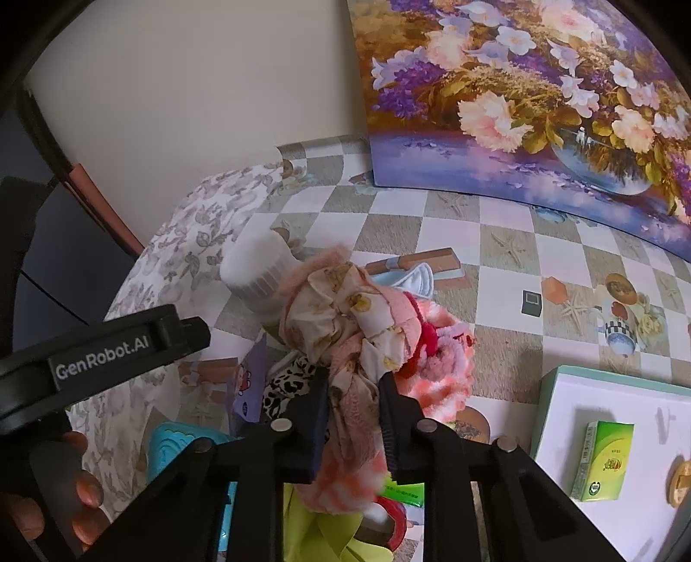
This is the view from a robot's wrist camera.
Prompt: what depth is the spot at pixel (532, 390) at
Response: 16.8 cm

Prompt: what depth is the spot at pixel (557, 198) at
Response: 23.3 cm

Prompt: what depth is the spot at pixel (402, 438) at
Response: 7.5 cm

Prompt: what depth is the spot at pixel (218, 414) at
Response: 22.3 cm

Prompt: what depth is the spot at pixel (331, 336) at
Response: 12.1 cm

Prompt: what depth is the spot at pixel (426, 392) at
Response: 14.0 cm

